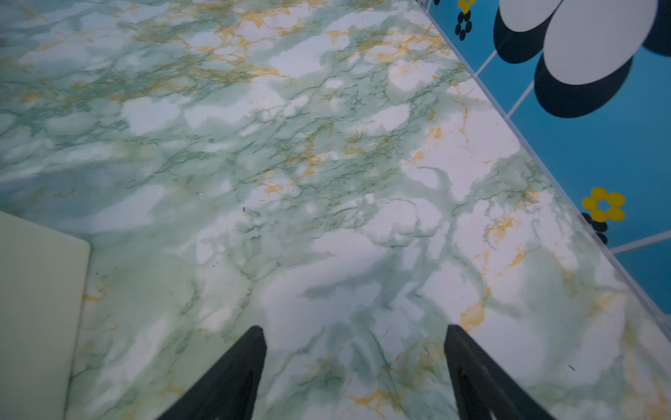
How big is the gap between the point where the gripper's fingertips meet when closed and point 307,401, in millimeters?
62

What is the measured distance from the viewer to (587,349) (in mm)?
148

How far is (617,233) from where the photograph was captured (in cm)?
20.9

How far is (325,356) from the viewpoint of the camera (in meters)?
0.136

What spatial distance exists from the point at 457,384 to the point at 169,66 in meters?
0.316

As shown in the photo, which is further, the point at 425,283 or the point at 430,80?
the point at 430,80

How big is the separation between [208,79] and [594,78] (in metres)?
0.352

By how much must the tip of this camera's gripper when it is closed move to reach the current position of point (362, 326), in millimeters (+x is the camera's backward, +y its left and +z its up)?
(-49, -9, -18)

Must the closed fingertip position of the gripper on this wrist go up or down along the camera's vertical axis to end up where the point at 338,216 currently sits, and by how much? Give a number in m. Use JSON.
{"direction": "up", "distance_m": 0.043}

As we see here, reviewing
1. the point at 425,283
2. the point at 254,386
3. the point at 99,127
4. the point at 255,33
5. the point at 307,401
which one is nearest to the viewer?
the point at 254,386

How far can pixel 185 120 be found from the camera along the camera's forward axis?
20.1cm

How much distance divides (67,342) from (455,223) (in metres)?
0.247

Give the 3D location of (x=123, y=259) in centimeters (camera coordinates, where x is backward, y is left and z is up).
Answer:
(-15.0, 14.4, -3.2)

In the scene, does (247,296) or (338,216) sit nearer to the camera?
(247,296)

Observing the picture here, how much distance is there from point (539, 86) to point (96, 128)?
41.6 cm

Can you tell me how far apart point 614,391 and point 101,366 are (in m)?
0.292

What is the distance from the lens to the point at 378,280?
0.157 m

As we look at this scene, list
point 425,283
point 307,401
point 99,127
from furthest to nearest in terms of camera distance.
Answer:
1. point 99,127
2. point 425,283
3. point 307,401

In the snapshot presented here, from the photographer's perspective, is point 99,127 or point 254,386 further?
point 99,127

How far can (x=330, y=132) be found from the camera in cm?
20.8

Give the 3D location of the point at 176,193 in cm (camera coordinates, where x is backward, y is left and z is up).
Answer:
(-17.2, 12.6, 0.8)

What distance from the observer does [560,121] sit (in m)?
0.238

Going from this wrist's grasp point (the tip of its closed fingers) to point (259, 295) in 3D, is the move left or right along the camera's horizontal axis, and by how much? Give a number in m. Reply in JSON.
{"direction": "left", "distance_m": 0.056}

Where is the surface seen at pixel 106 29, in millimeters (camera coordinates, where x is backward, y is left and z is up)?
(-241, 248, 168)

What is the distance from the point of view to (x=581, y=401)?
136 millimetres

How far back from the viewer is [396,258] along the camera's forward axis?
164 millimetres

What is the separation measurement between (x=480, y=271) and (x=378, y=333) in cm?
8.2
